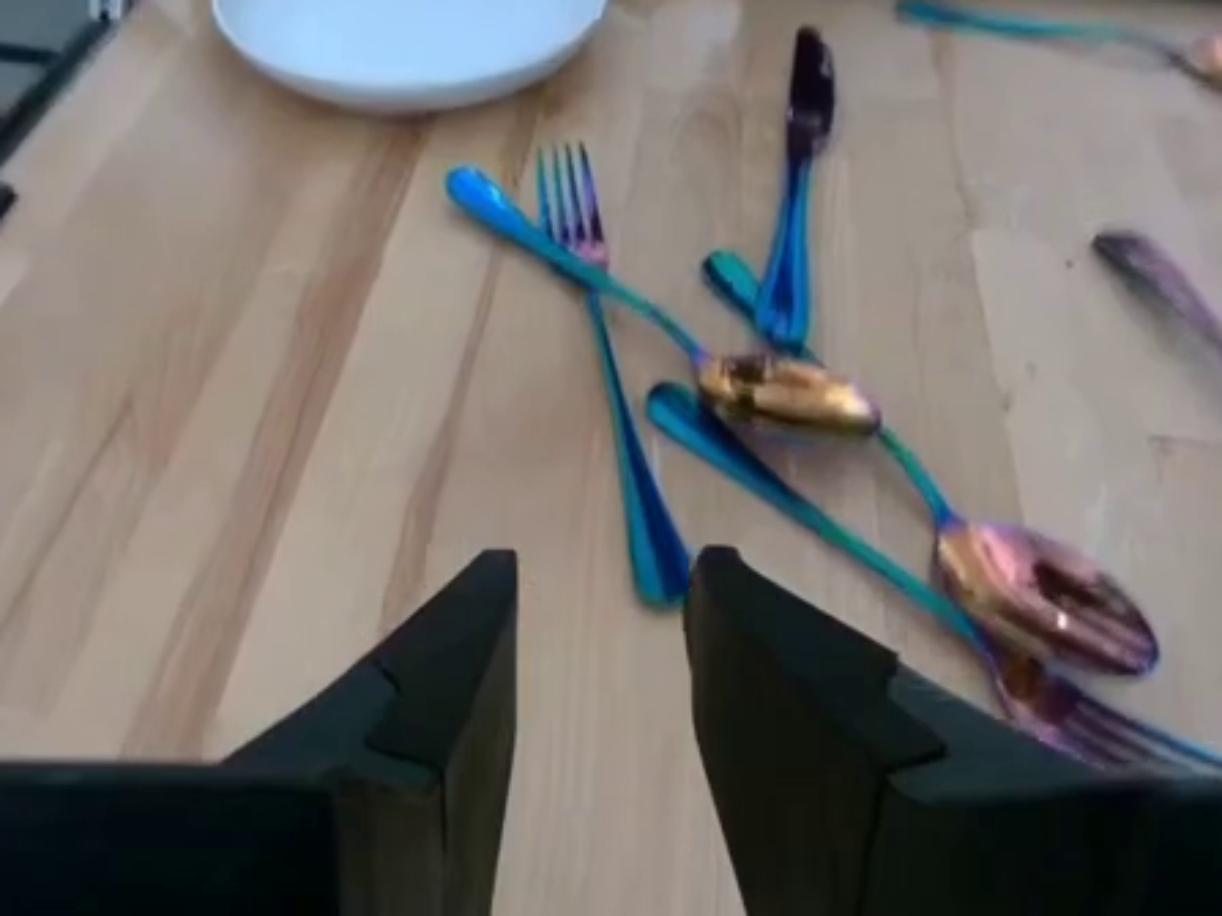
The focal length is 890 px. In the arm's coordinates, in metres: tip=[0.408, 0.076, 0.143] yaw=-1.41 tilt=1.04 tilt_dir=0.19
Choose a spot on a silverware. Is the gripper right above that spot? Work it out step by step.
Silverware: pixel (1124, 247)
Where the gripper would land: (592, 868)
Gap right in the picture ≈ 0.223 m
Gap up in the picture ≈ 0.222 m
Picture right, in the arm's axes = (cos(yaw), sin(yaw)) = (cos(-1.41), sin(-1.41)) = (0.160, -0.987)
Picture up, in the arm's axes = (-sin(yaw), cos(yaw)) = (0.987, 0.160)
Move = gap right × picture right + gap up × picture up = 0.223 × (0.160, -0.987) + 0.222 × (0.987, 0.160) = (0.255, -0.185) m
Target = tip + move = (0.408, 0.076) + (0.255, -0.185) = (0.663, -0.109) m
Distance to move = √(0.255² + (-0.185)²) = 0.315 m
Lined up (within 0.02 m)? 0.315 ≥ 0.02, so no
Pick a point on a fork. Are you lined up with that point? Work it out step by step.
Fork: pixel (572, 222)
Where the gripper would land: (592, 868)
Gap right in the picture ≈ 0.004 m
Gap up in the picture ≈ 0.243 m
Picture right, in the arm's axes = (cos(yaw), sin(yaw)) = (cos(-1.41), sin(-1.41)) = (0.160, -0.987)
Picture up, in the arm's axes = (-sin(yaw), cos(yaw)) = (0.987, 0.160)
Move = gap right × picture right + gap up × picture up = 0.004 × (0.160, -0.987) + 0.243 × (0.987, 0.160) = (0.240, 0.035) m
Target = tip + move = (0.408, 0.076) + (0.240, 0.035) = (0.648, 0.111) m
Distance to move = √(0.240² + 0.035²) = 0.243 m
Lined up (within 0.02 m)? 0.243 ≥ 0.02, so no
